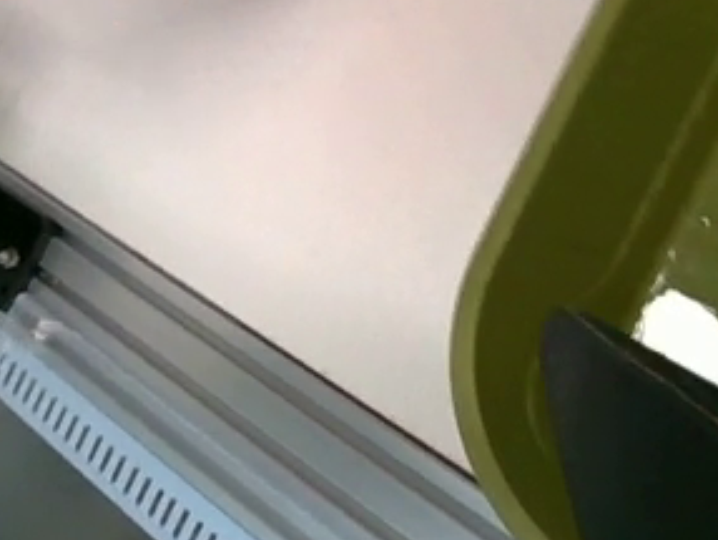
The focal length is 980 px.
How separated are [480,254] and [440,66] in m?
0.227

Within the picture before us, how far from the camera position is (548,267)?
1.131ft

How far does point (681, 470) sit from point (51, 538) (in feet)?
1.804

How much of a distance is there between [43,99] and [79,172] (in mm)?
67

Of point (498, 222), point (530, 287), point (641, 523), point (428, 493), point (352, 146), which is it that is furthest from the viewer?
point (352, 146)

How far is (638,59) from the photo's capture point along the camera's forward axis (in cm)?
33.2

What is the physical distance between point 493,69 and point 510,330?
210 mm

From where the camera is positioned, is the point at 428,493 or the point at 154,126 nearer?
the point at 428,493

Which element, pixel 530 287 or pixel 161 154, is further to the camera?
pixel 161 154

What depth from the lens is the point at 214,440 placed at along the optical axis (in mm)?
544

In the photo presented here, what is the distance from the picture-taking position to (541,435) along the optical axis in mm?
338

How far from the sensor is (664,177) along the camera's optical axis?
0.399 meters

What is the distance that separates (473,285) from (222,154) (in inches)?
11.61

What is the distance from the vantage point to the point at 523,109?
0.492 m

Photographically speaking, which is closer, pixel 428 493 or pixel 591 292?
pixel 591 292

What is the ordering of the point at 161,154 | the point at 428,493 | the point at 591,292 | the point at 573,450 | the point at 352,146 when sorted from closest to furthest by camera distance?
the point at 573,450 < the point at 591,292 < the point at 428,493 < the point at 352,146 < the point at 161,154

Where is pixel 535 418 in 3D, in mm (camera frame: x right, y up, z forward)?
(59, -49, 339)

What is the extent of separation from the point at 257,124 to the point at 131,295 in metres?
0.129

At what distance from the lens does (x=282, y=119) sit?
1.827 ft

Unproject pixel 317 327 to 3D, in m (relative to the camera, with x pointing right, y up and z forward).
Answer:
(-0.023, -0.030, 0.528)

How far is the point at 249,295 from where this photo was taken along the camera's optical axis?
1.803 feet

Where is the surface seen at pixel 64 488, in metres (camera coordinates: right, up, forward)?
(-0.180, -0.133, 0.589)

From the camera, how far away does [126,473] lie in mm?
569
